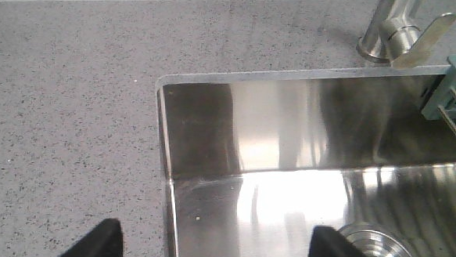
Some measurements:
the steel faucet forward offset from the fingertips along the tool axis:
13.6 in
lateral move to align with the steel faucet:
9.1 in right
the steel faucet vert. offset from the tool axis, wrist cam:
0.5 in up
